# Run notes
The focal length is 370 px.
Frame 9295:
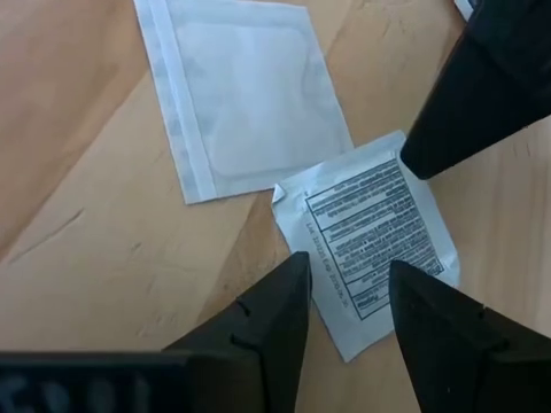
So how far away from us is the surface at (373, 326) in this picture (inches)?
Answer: ~4.4 inches
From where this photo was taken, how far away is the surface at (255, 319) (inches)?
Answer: ~2.7 inches
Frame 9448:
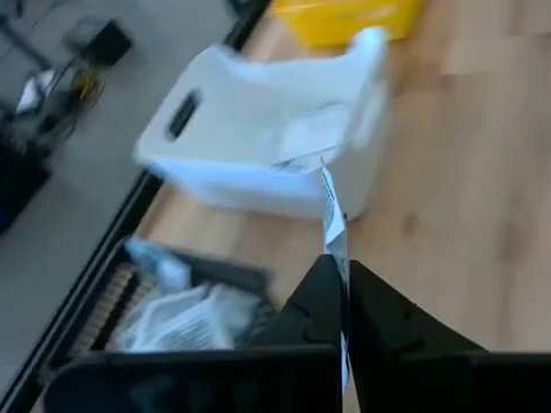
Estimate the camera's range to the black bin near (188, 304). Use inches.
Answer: ~10.8 inches
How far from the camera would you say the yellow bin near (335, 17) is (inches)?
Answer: ~14.9 inches
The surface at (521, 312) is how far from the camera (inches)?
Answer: ~7.9 inches
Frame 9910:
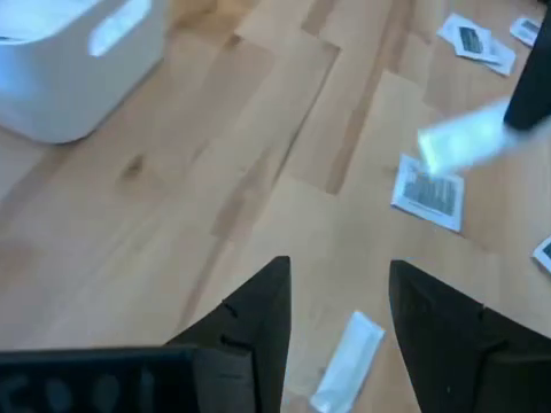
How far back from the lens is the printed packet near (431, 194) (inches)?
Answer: ~10.8 inches
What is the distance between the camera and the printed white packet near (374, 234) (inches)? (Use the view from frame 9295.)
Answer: ~4.7 inches
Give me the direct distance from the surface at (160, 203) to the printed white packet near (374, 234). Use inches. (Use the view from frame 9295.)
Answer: ~2.6 inches
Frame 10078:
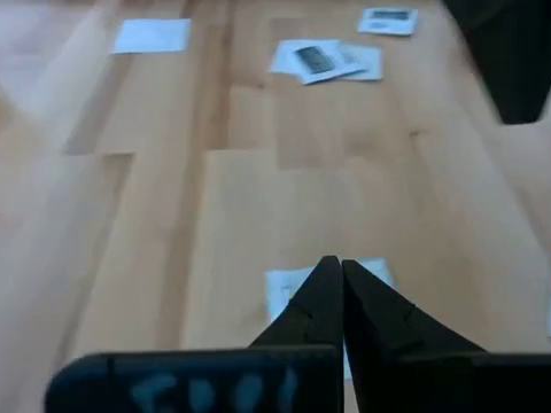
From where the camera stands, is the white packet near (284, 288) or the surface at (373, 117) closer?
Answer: The white packet near (284, 288)
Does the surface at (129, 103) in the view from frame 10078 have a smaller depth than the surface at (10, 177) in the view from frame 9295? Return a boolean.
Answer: False
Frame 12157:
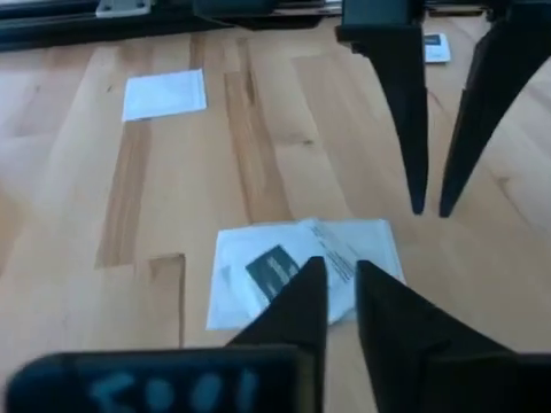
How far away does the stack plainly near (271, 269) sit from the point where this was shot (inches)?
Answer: ~6.9 inches
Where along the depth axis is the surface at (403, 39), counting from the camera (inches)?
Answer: ~4.6 inches
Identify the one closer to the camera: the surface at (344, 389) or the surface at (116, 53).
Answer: The surface at (344, 389)
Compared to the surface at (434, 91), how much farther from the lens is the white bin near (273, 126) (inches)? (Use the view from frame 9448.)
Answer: ~2.3 inches
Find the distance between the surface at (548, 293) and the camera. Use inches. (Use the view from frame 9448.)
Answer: ~7.9 inches
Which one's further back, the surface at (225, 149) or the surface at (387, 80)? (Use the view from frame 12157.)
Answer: The surface at (225, 149)
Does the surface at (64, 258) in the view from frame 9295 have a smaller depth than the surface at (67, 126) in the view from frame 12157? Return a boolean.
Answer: True
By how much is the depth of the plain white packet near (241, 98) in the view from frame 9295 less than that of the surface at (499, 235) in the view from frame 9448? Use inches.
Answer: 4.5 inches
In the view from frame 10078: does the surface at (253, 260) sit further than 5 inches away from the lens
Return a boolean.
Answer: True
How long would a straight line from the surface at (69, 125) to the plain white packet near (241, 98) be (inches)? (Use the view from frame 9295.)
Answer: ~1.8 inches
